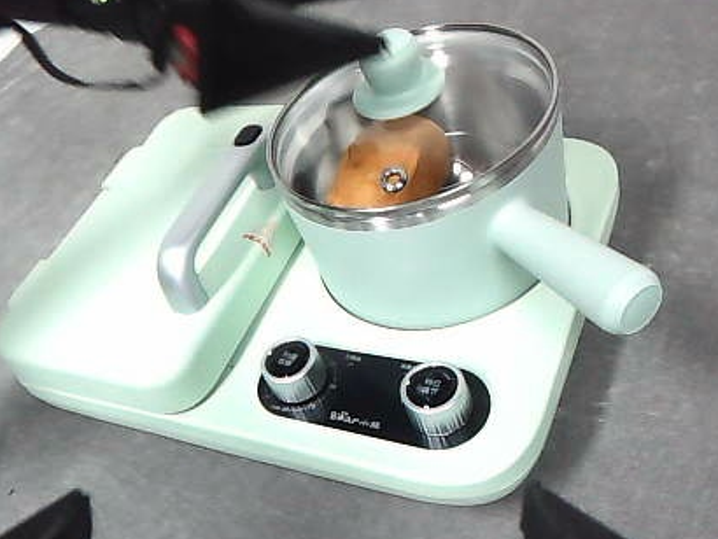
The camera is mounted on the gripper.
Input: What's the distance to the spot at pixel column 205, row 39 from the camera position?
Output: 13.8in
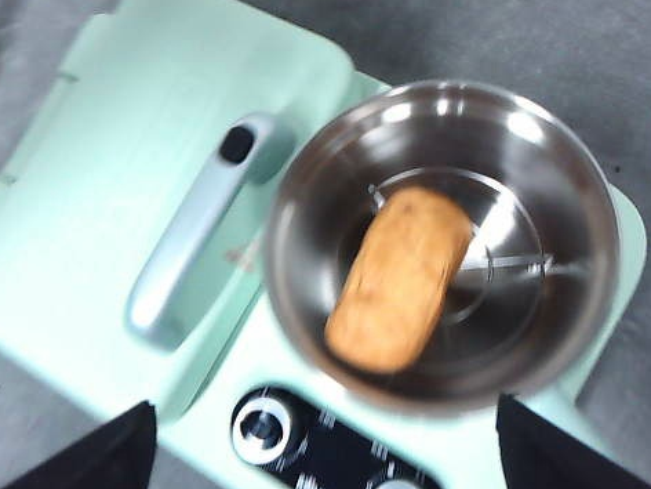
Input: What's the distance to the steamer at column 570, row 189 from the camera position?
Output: 10.2in
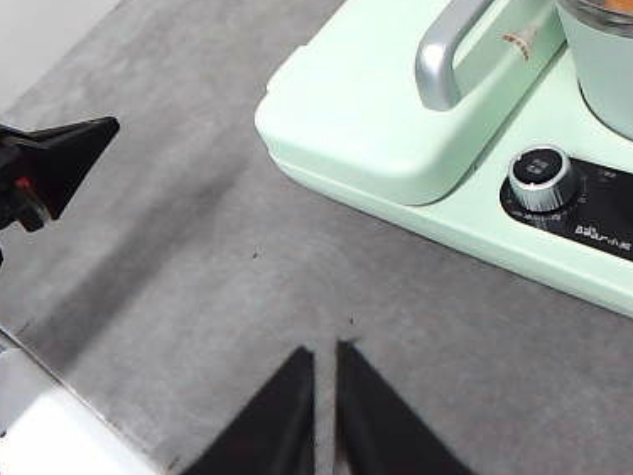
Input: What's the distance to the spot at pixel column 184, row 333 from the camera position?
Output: 21.9in
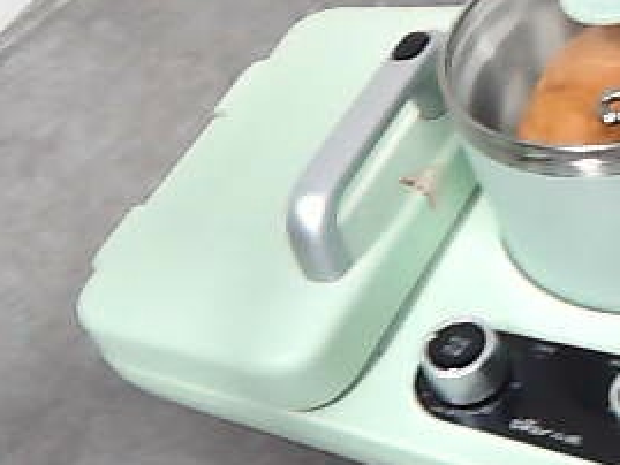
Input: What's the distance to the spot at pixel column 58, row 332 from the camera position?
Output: 26.2in
